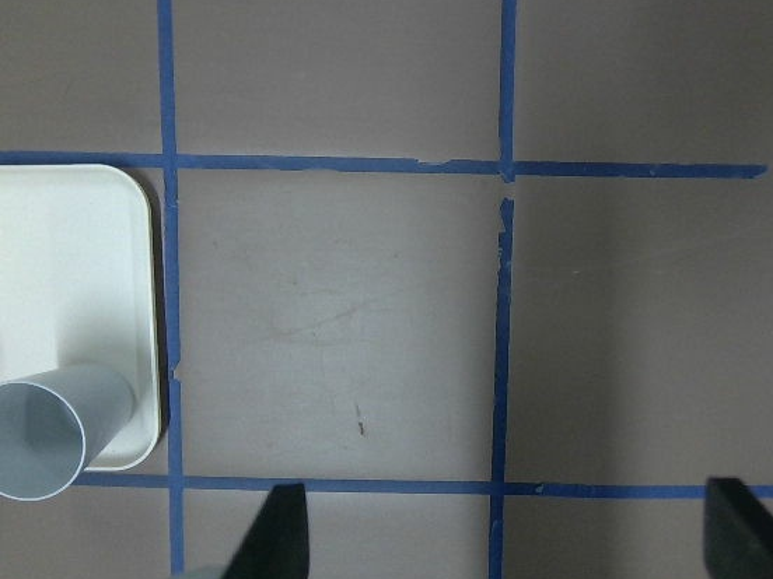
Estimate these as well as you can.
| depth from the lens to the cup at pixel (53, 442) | 0.46 meters |
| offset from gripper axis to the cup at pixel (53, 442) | Left 0.30 meters, then down 0.10 meters |
